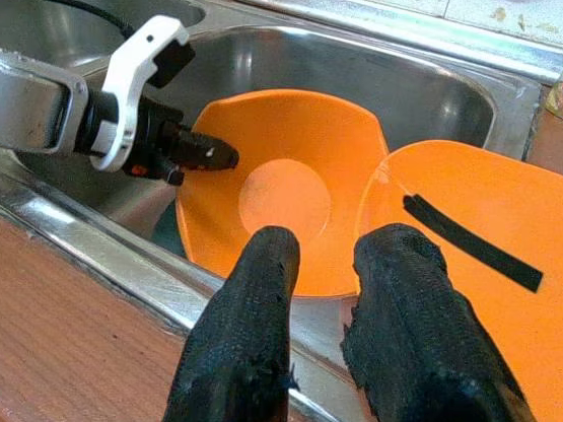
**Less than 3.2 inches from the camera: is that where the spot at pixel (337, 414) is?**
no

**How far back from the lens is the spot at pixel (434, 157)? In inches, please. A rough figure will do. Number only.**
11

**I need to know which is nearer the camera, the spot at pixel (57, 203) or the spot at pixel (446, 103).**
spot at pixel (57, 203)

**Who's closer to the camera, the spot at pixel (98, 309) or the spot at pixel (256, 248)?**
spot at pixel (256, 248)

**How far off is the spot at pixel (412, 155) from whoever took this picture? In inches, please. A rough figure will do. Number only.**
10

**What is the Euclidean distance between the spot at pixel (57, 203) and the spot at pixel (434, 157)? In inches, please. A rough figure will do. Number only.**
9

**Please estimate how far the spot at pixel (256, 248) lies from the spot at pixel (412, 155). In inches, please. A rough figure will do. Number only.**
8

